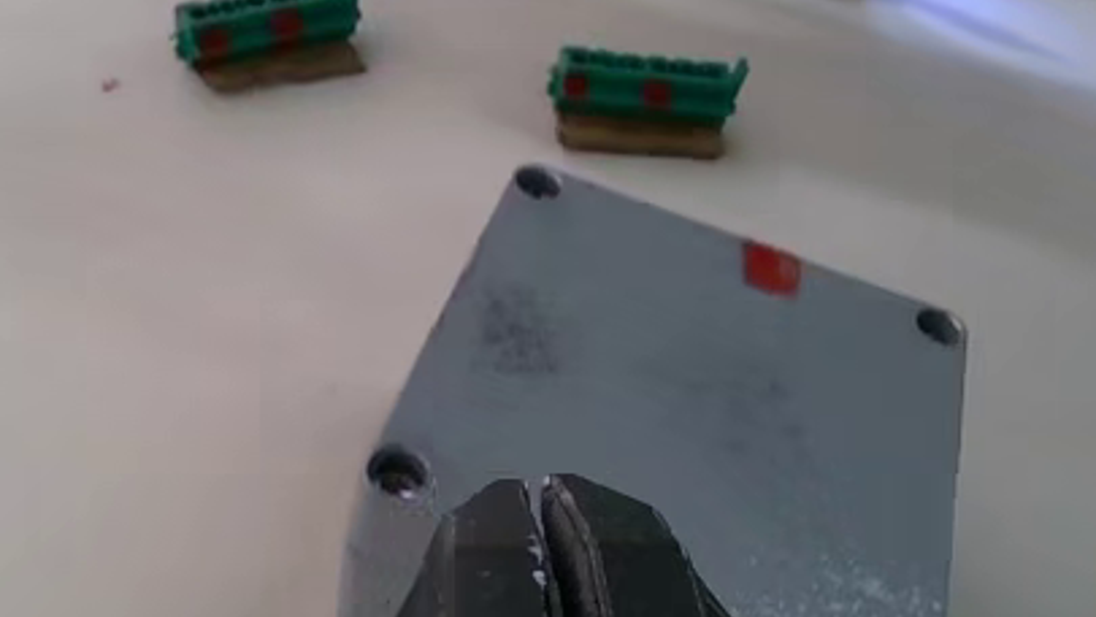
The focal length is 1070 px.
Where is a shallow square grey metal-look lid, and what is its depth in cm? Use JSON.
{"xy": [742, 388], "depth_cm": 15.1}
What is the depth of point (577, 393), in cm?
14.5
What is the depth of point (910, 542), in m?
0.140
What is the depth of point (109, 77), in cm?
23.7
